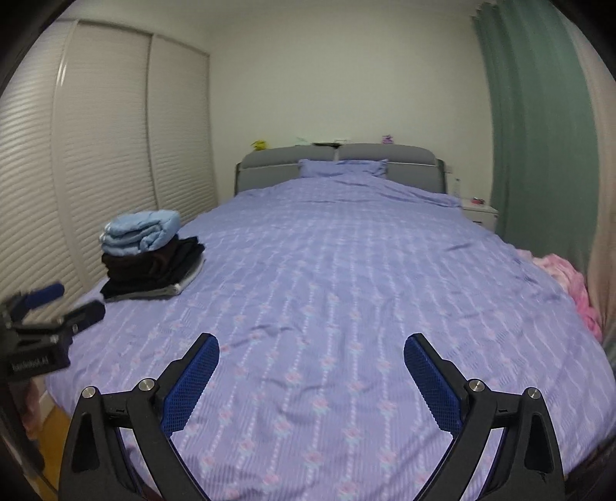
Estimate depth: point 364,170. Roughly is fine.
about 68 in
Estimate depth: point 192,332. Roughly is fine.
about 18 in
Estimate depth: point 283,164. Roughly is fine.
about 77 in
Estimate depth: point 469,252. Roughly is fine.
about 28 in
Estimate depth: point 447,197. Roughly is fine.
about 56 in
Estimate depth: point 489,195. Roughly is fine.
about 73 in
